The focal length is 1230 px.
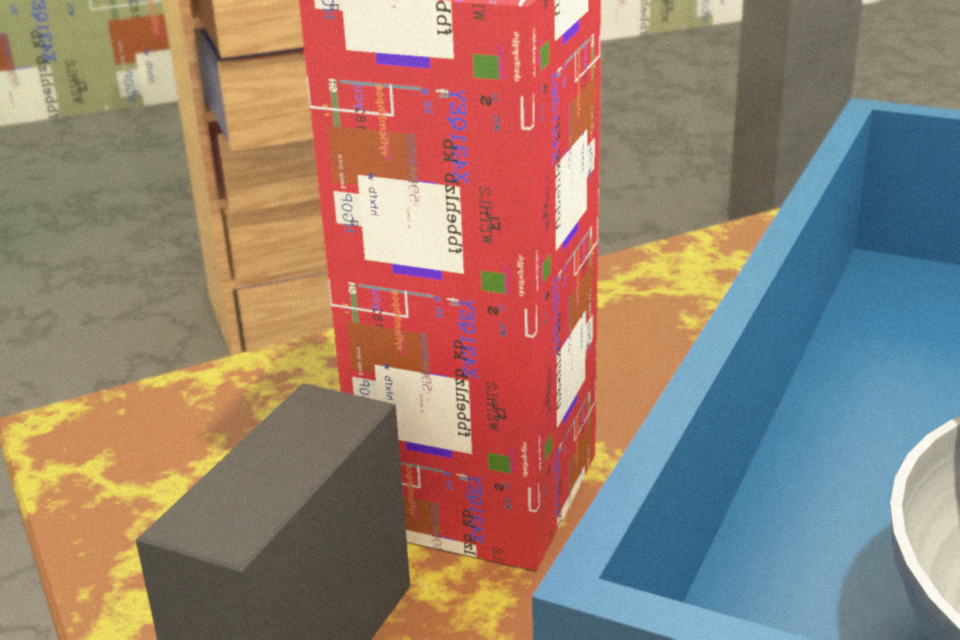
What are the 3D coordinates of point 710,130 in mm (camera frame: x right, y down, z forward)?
(502, -413, 2684)

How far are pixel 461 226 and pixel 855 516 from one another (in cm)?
18.0

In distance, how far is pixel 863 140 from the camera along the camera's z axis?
567 mm

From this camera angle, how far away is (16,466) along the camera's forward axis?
1.564 feet

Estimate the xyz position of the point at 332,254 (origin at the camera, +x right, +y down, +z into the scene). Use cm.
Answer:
(-4.6, -2.0, 38.1)

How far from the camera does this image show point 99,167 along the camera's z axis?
8.590 ft

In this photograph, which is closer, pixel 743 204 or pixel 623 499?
pixel 623 499

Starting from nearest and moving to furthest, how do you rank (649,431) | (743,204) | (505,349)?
(649,431), (505,349), (743,204)

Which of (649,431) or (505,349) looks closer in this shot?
(649,431)

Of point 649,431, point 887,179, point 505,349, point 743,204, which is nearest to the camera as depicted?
point 649,431

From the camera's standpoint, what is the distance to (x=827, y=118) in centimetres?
212.2

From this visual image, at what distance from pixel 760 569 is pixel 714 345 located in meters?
0.077

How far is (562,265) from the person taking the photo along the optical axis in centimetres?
38.7

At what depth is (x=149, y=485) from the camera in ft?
1.518

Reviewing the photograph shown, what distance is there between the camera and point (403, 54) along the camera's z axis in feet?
1.114

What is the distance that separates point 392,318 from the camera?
1.260ft

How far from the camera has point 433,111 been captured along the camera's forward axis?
344 millimetres

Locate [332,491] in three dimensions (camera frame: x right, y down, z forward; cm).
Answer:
(-4.1, 4.8, 34.5)

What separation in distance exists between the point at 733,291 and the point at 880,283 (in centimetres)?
18.4

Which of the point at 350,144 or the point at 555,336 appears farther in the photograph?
the point at 555,336

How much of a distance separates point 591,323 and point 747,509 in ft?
0.280

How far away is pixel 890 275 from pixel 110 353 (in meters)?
1.550

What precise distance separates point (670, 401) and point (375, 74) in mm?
128
